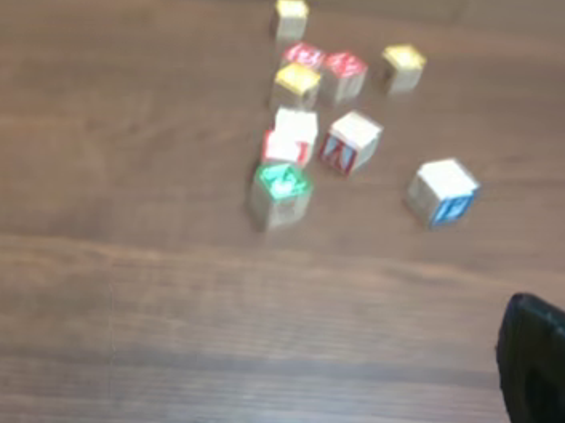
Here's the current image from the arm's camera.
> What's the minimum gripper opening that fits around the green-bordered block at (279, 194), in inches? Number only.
1.6
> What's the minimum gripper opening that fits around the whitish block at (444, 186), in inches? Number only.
1.9
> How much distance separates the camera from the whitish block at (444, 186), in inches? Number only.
14.4
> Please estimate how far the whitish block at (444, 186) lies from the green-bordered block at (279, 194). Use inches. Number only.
4.8
